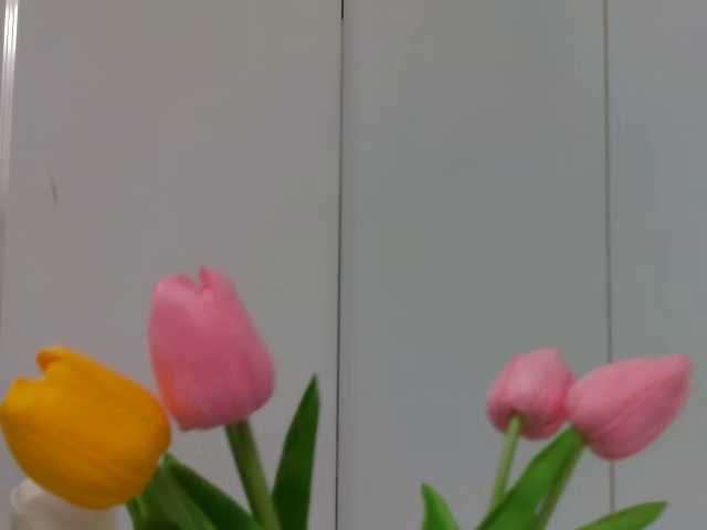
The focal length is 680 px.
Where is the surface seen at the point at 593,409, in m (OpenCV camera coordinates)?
(0.095, 0.055, 0.254)

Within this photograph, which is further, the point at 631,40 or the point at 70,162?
the point at 70,162

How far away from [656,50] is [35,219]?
589 mm

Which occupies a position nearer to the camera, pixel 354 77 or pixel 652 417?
pixel 652 417

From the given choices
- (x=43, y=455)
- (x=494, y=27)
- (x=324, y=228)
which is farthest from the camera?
(x=324, y=228)

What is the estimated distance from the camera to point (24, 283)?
68.9 cm

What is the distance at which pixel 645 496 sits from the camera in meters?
0.510

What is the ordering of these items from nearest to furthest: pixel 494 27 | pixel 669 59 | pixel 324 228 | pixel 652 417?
pixel 652 417 < pixel 669 59 < pixel 494 27 < pixel 324 228

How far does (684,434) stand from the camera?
49.2 cm

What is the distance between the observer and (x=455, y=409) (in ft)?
2.211

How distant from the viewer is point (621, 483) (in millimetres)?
527

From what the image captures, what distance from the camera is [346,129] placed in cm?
83.1

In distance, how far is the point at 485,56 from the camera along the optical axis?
687 millimetres

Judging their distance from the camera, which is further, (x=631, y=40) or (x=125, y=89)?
(x=125, y=89)

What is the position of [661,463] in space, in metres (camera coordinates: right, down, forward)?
(0.236, 0.149, 0.503)

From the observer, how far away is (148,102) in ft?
2.471

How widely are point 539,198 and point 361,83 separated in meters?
0.298

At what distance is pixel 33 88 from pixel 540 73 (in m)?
0.501

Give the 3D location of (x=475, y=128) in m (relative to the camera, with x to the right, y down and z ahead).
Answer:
(0.140, -0.130, 0.687)

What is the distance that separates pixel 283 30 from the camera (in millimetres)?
826

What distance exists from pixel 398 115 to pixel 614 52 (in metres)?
0.253

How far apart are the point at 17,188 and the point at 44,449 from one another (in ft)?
1.918

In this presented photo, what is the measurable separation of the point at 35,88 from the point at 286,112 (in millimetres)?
272
